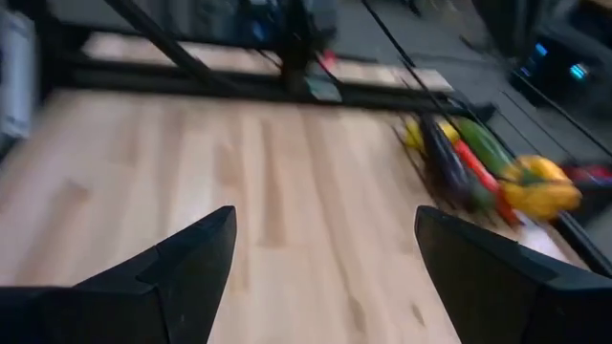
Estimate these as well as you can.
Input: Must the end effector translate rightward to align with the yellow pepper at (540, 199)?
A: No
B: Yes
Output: B
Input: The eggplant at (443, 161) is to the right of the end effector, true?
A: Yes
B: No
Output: A
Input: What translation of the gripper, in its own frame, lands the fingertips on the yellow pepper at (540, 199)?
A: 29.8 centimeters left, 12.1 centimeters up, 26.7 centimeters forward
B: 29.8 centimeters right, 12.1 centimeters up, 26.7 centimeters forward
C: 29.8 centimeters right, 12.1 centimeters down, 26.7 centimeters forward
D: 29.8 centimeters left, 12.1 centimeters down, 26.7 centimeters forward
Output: C
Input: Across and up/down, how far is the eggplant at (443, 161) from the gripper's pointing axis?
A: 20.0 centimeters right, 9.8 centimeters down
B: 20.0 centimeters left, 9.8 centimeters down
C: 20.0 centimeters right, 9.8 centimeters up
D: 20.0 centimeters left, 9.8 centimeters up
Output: A
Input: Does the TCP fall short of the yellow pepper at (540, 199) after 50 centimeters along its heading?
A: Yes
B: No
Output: B
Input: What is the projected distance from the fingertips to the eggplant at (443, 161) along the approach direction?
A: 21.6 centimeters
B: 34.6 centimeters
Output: B
